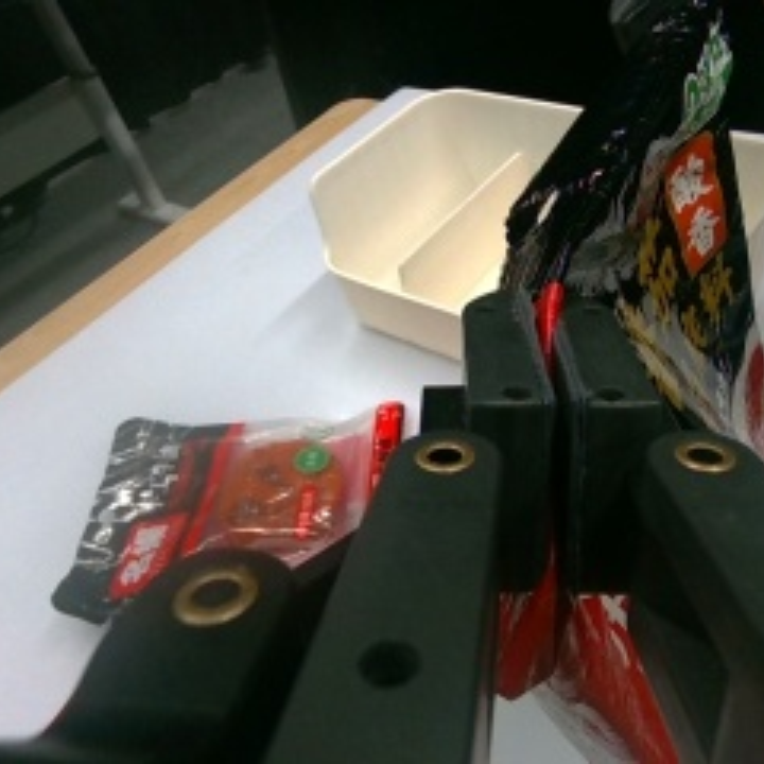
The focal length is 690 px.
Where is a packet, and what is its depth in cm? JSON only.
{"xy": [259, 485], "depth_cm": 32.7}
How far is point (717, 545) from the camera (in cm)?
6.3
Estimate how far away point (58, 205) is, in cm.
204.4
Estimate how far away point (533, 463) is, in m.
0.084
